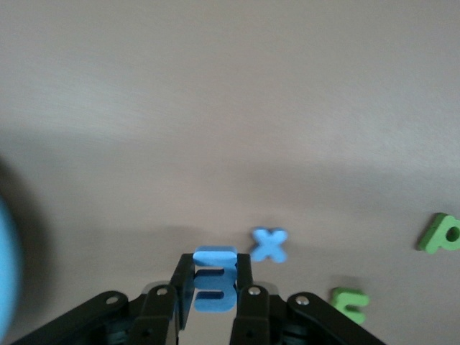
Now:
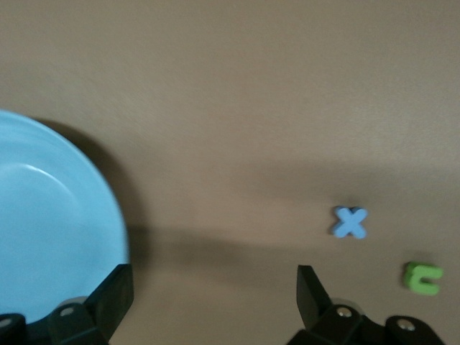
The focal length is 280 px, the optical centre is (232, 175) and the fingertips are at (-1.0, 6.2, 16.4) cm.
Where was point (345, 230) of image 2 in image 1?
[263, 253]
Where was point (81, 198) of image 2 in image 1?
out of view
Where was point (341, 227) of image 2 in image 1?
[259, 250]
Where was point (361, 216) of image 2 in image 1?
[280, 238]
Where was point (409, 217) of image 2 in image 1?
[334, 239]
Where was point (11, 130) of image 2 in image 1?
out of view
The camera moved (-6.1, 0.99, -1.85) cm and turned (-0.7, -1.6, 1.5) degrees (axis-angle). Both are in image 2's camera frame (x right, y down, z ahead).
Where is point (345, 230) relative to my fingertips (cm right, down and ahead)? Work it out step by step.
Same point in image 1: (263, 253)
Lens distortion: small
With the camera's turn undone = (263, 253) rotated by (0.7, 1.6, -1.5) degrees = (273, 249)
Parallax in x = 273 − 345 = -72 px
Pixels from centre = 273 − 232 = 41 px
Depth = (focal length × move right − pixels from centre × move ahead) / parallax = (280 × (-6.1) − 41 × (-1.85)) / (-72) = (-1708 − (-75.85)) / (-72) = -1632.15 / (-72) = 22.7 cm
Right of the camera = (x − centre x) × depth / focal length = (345 − 232) × 22.7 / 280 = 9.2 cm
Down from the camera = (y − centre y) × depth / focal length = (230 − 175) × 22.7 / 280 = 4.5 cm
Offset = (right, down, depth) − fingertips = (9.2, 4.5, 22.7) − (-1.0, 6.2, 16.4) = (10.2, -1.7, 6.3) cm
Would closing now pinch that exact spot? no
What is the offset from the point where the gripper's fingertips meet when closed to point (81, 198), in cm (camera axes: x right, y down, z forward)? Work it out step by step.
Same point in image 1: out of view, so can't triangulate
Depth by eye ≈ 21.6 cm
Right of the camera ≈ -11.8 cm
Down from the camera ≈ 1.8 cm
Offset = (right, down, depth) − fingertips = (-11.8, 1.8, 21.6) − (-1.0, 6.2, 16.4) = (-10.8, -4.4, 5.2) cm
Would closing now pinch that exact spot? no
